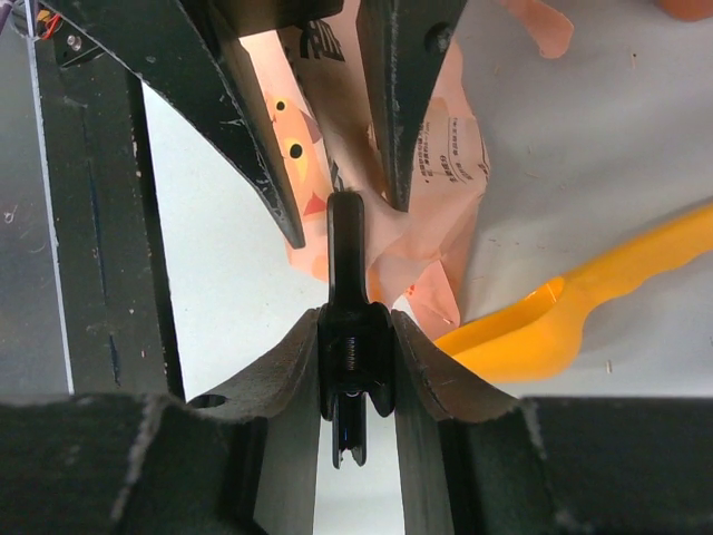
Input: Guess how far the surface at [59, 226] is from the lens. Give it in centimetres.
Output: 44 cm
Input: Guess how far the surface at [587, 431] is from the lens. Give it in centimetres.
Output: 3 cm
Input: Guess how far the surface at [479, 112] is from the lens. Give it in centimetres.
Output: 30 cm
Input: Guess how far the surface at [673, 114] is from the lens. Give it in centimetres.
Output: 26 cm
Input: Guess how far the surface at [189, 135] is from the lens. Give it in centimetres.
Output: 39 cm
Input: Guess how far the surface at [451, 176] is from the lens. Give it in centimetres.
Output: 22 cm
